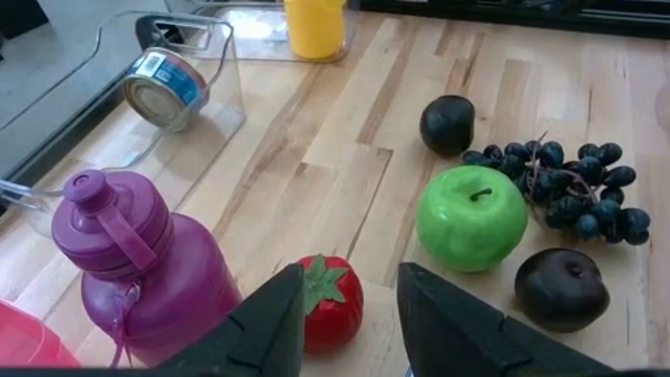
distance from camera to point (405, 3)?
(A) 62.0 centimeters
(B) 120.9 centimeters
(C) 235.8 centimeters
A
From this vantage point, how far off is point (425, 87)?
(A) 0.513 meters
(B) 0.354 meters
A
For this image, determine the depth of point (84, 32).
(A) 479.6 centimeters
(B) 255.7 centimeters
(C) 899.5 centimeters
B
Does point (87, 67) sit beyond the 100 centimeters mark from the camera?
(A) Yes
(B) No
A
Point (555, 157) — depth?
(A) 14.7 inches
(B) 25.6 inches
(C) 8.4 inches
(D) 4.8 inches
A
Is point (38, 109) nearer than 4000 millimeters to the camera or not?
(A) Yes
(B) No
A
